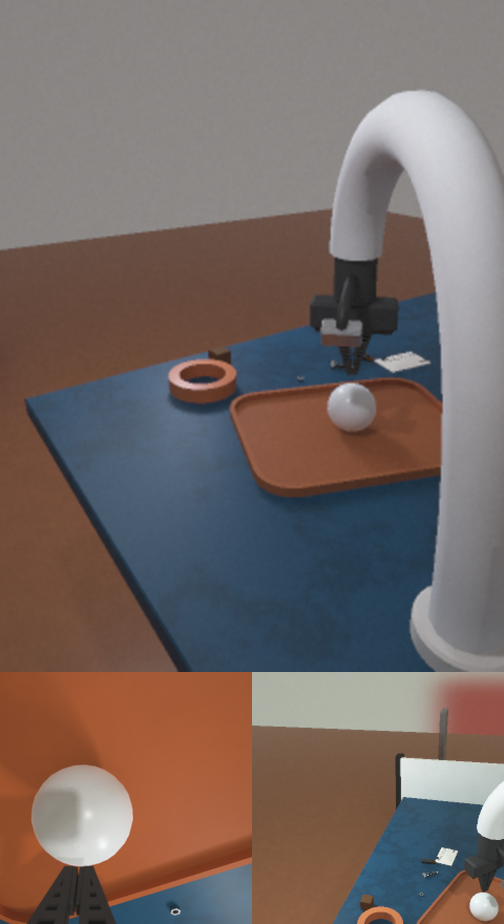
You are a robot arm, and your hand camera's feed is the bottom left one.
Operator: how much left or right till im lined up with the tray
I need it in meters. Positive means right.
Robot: +0.024
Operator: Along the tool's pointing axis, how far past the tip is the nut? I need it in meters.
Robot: 0.087
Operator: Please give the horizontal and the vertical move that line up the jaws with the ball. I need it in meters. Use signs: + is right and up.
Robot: (+0.001, +0.019)
